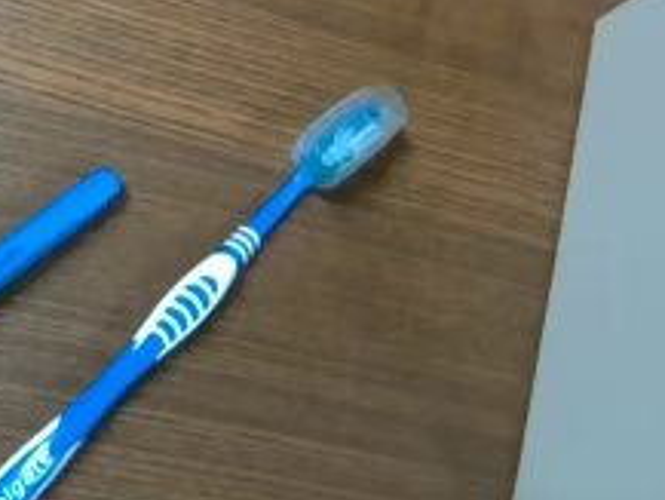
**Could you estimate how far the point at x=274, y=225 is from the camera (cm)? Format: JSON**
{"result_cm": 31.2}

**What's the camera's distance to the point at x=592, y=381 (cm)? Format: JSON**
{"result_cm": 30.3}

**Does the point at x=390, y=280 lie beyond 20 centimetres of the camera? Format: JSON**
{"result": true}

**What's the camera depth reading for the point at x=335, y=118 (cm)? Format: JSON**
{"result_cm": 31.2}

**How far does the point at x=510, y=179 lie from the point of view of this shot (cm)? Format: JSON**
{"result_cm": 34.7}

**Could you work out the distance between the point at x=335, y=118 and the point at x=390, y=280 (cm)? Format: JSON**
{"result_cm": 5.5}

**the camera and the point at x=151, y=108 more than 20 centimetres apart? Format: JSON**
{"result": true}

